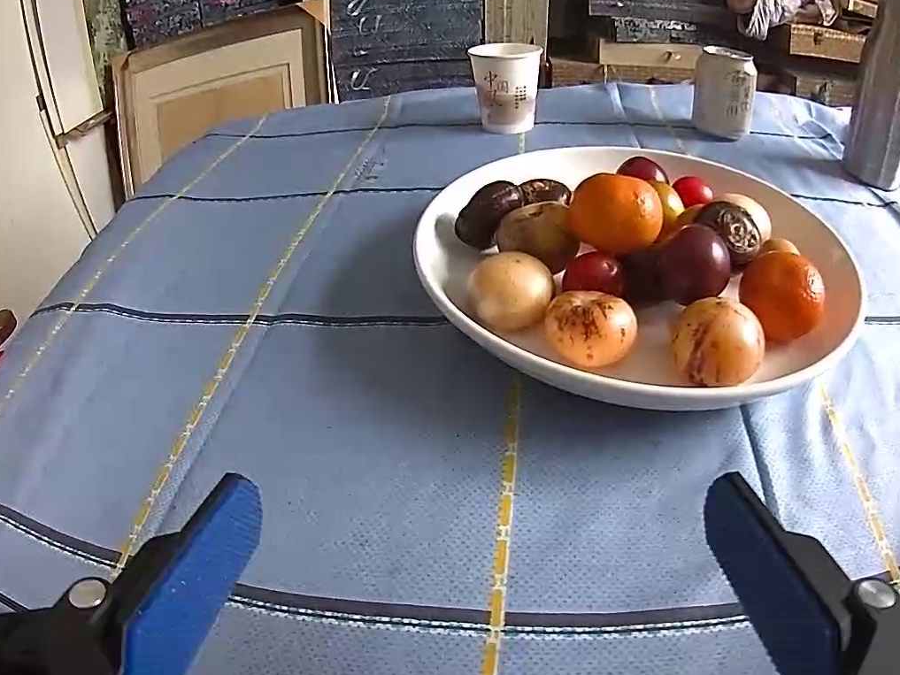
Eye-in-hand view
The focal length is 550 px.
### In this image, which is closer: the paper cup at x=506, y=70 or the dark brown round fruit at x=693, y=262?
The dark brown round fruit

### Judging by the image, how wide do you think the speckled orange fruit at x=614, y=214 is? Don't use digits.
Five centimetres

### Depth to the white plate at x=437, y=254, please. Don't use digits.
Thirty centimetres

